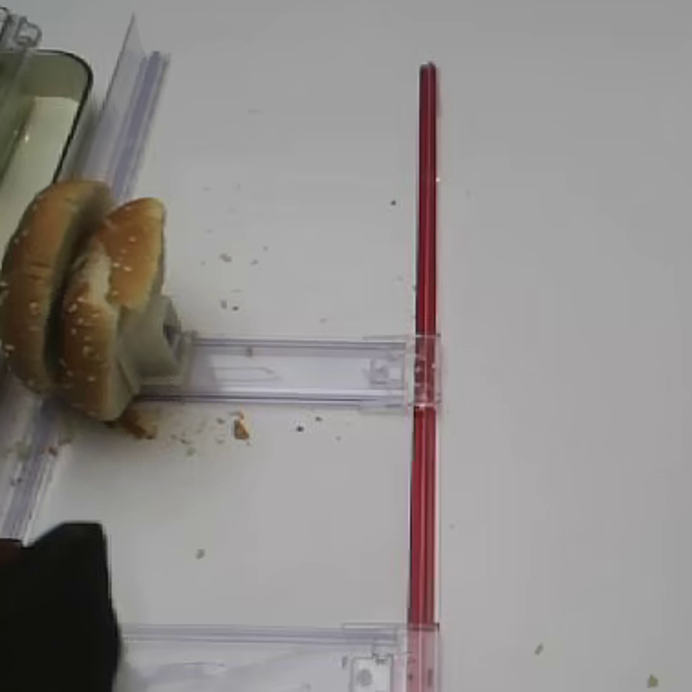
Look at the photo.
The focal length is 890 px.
Please report the up or down distance, in the wrist camera image, between the gripper's pointing line and the red strip at pixel (421, 597).
Options: up by 14.5 cm | down by 14.5 cm
Answer: down by 14.5 cm
Left/right offset of the red strip at pixel (421, 597) with respect to the end effector?
Answer: Right by 0.2 cm.
What distance is the red strip at pixel (421, 597) from the camera at?
Options: 34.9 cm | 17.0 cm
Answer: 34.9 cm
